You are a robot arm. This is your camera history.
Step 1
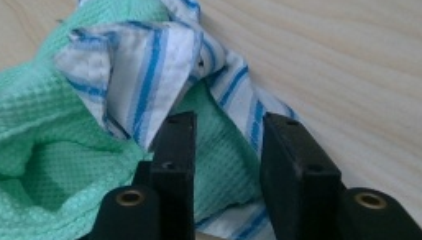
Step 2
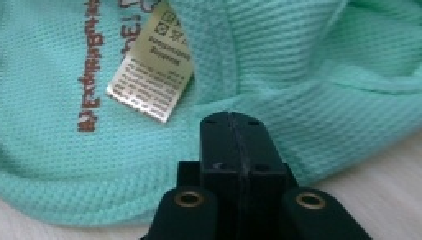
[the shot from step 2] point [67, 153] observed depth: 13.8 centimeters
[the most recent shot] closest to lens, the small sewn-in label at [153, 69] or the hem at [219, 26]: the hem
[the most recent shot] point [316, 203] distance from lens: 7.0 centimeters
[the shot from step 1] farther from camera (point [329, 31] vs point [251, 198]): point [329, 31]
